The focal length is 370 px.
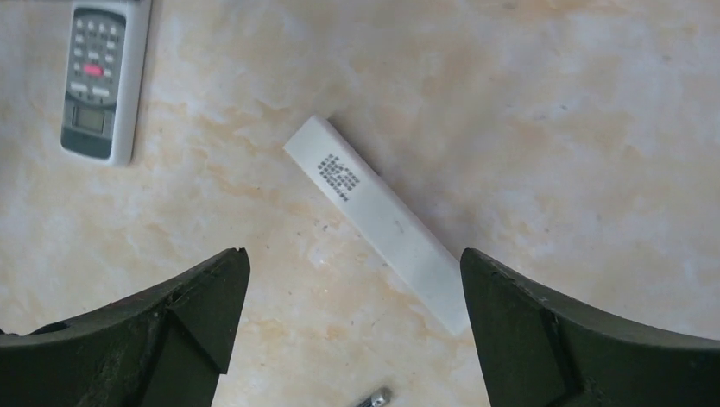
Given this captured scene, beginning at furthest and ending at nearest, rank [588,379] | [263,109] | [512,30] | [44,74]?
[44,74]
[263,109]
[512,30]
[588,379]

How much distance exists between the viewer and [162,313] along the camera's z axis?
86 millimetres

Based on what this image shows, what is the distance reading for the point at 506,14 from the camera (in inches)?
8.41

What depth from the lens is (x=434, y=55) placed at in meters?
0.23

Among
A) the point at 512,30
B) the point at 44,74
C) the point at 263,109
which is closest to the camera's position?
the point at 512,30

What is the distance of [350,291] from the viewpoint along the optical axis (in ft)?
0.82

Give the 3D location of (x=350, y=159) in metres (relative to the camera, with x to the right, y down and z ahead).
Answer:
(-0.006, -0.026, 0.217)

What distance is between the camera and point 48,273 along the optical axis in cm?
31.2

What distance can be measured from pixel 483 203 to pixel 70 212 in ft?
1.05

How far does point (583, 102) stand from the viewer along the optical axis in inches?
8.22

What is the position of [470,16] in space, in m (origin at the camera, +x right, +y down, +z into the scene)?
(0.065, -0.110, 0.218)

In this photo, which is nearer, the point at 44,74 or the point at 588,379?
the point at 588,379

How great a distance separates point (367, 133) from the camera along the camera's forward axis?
238 mm

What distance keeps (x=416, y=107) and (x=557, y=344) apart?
17.7 centimetres

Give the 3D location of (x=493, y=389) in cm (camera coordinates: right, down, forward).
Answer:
(4.1, 5.8, 11.4)

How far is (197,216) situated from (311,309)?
0.355 feet

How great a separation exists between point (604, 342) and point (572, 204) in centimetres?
17.3

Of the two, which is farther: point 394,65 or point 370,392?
point 370,392

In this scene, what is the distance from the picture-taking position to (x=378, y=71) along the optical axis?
23.3 cm

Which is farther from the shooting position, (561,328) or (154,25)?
(154,25)

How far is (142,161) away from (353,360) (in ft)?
0.70

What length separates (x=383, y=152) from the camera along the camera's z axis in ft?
0.78

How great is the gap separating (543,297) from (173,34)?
11.20 inches
